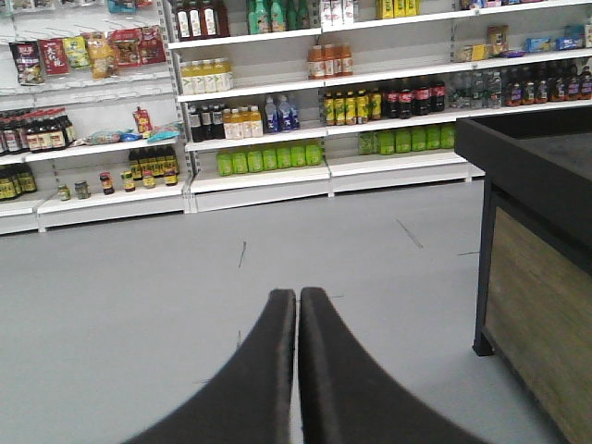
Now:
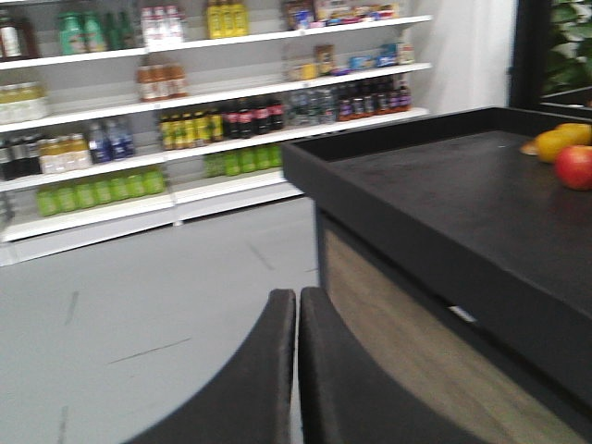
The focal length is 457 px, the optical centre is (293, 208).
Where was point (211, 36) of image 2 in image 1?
[382, 16]
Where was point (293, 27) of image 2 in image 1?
[467, 6]
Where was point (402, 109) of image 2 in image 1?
[583, 97]
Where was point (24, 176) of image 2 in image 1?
[209, 139]
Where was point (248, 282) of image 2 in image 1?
[396, 256]
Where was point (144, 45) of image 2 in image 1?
[319, 26]
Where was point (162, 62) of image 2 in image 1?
[332, 42]
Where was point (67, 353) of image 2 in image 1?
[239, 291]
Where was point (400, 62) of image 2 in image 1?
[585, 45]
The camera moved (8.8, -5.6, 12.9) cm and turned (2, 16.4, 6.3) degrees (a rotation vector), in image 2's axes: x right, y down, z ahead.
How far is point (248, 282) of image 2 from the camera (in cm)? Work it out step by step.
Same point in image 1: (396, 256)
Lens distortion: small
Without the rotation = (396, 256) rotated by (-2, -16.4, -6.3) degrees = (269, 267)
Parallax in x = 269 − 248 = 21 px
Pixels from centre = 269 − 293 = -24 px
Depth = (focal length × move right − pixels from centre × move ahead) / parallax = (457 × 8.8 − (-24) × 12.9) / 21 = (4021.6 − (-309.6)) / 21 = 4331.2 / 21 = 206.2 cm
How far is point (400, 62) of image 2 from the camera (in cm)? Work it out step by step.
Same point in image 1: (585, 45)
Lens distortion: small
Without the rotation = (585, 45) rotated by (-2, -16.4, -6.3) degrees = (408, 60)
Parallax in x = 408 − 400 = 8 px, too small to triangulate
Depth by eye ≈ 318.6 cm
